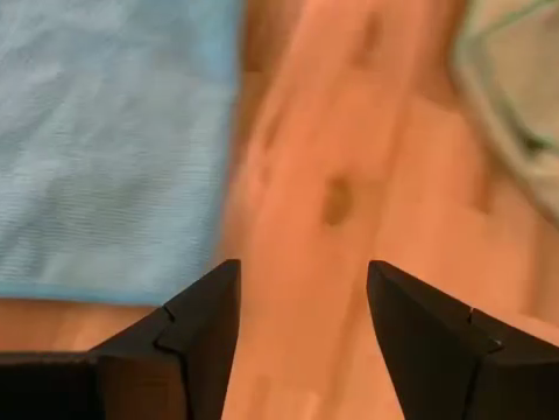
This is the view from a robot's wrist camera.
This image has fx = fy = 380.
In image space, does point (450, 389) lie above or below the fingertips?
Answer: below
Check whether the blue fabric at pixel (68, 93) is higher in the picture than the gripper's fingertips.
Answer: yes
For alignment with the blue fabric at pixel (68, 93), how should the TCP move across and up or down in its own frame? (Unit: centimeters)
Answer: left by 12.3, up by 4.7
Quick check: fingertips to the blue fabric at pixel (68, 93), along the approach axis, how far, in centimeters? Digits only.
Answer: 11.5
